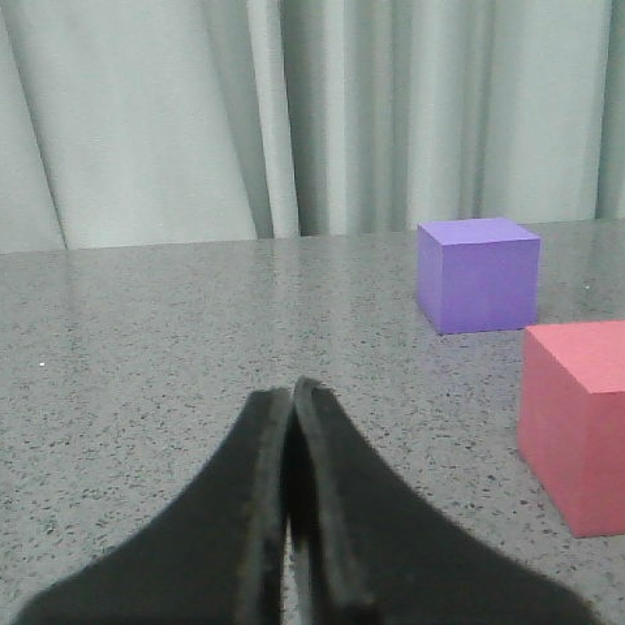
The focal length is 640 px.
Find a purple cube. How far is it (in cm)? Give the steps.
Location: (477, 263)
Endpoints: (418, 275), (537, 275)
Size in the image = 537 - 418 = 119 px
Physical size ≈ 7.7 cm
Distance from the camera = focal length * physical size / size in the image = 640 * 7.7 / 119 = 41.4 cm
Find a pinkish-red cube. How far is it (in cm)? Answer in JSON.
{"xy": [613, 389], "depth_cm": 21.4}
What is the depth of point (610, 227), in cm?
62.6
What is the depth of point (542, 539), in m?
0.232
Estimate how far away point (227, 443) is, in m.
0.095
